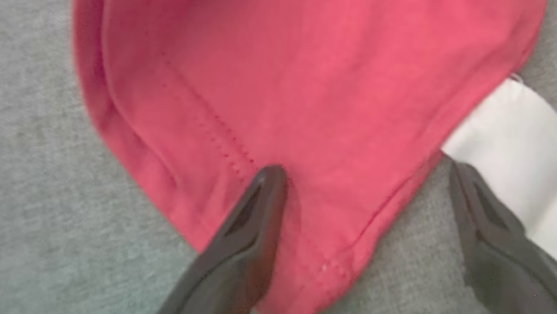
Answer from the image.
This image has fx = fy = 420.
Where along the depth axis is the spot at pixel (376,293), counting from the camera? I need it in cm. about 9.1 centimetres
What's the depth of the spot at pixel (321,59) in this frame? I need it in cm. about 10.8 centimetres
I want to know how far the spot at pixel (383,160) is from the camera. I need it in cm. about 9.7 centimetres
